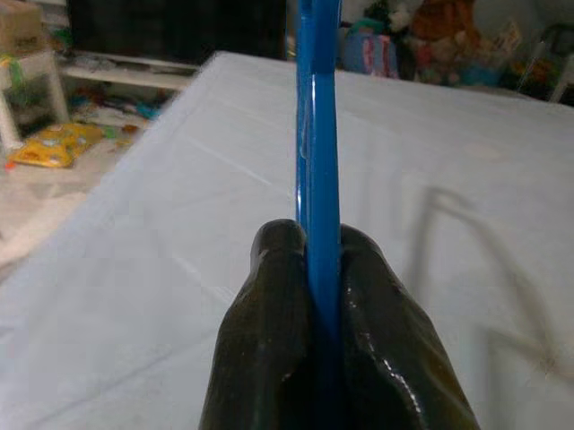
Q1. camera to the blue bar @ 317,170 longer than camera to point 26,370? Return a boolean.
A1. False

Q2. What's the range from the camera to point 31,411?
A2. 14.2 cm.

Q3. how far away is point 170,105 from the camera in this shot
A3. 45.1 cm.

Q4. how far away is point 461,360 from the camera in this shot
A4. 18.6 cm.

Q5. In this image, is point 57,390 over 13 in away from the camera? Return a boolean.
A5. False

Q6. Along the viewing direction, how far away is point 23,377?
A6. 15.2 cm.

